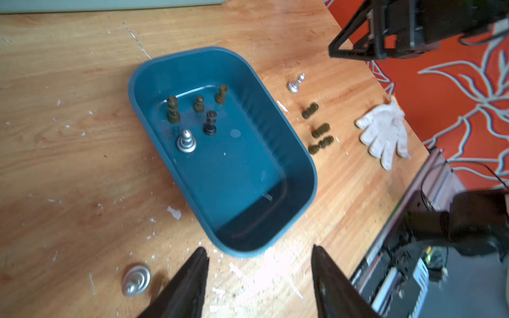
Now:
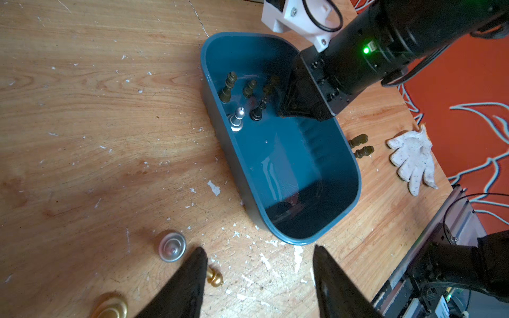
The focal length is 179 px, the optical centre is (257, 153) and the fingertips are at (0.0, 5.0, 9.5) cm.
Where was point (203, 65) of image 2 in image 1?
[132, 100]
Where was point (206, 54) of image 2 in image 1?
[135, 87]
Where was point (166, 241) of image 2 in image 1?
[130, 275]
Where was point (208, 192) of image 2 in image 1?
[169, 218]
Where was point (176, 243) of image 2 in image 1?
[140, 276]
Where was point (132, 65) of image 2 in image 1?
[69, 108]
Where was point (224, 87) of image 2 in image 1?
[169, 111]
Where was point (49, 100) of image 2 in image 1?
out of view
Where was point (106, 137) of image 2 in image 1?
[53, 190]
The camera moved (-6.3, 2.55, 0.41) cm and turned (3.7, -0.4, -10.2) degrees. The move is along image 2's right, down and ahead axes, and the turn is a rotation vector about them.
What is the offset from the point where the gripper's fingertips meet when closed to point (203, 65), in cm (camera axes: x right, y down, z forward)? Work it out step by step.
Same point in image 1: (132, 100)
Lens distortion: small
Corrected for the turn = (132, 100) rotated by (-3.7, 0.4, 10.2) degrees = (146, 92)
Disparity in x = 146 - 203 = -57 px
Pixels from centre = 146 - 257 = -111 px
Depth = (focal length × move right - pixels from centre × move ahead) / disparity = (179 × (-6.3) - (-111) × 0.41) / (-57) = (-1127.7 - (-45.51)) / (-57) = -1082.19 / (-57) = 19.0 cm
Right of the camera ≈ -5.7 cm
Down from the camera ≈ -8.8 cm
From the fingertips = (right, down, depth) - fingertips = (-5.7, -8.8, 19.0) - (0.0, 5.0, 9.5) = (-5.7, -13.8, 9.5) cm
Between the fingers? no
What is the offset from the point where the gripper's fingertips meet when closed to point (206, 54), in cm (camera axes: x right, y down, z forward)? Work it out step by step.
Same point in image 1: (135, 87)
Lens distortion: small
Corrected for the turn = (135, 87) rotated by (-3.7, 0.4, 10.2) degrees = (152, 80)
Disparity in x = 152 - 206 = -54 px
Pixels from centre = 152 - 257 = -105 px
Depth = (focal length × move right - pixels from centre × move ahead) / disparity = (179 × (-6.3) - (-105) × 0.41) / (-54) = (-1127.7 - (-43.05)) / (-54) = -1084.65 / (-54) = 20.1 cm
Right of the camera ≈ -5.7 cm
Down from the camera ≈ -10.5 cm
From the fingertips = (right, down, depth) - fingertips = (-5.7, -10.5, 20.1) - (0.0, 5.0, 9.5) = (-5.7, -15.5, 10.6) cm
Between the fingers? no
